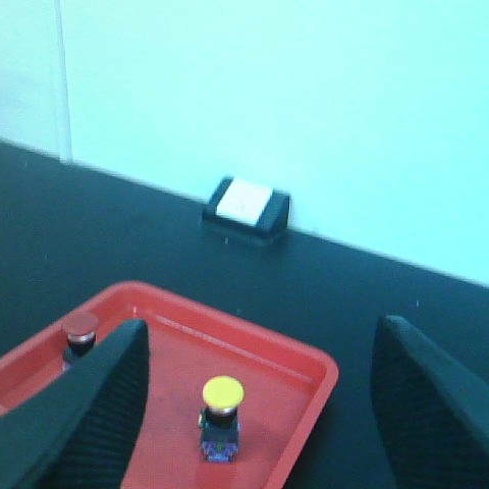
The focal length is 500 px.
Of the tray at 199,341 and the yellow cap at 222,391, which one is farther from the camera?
tray
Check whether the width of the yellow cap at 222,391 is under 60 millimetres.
yes
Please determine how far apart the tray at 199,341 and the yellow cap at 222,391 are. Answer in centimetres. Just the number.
18.2
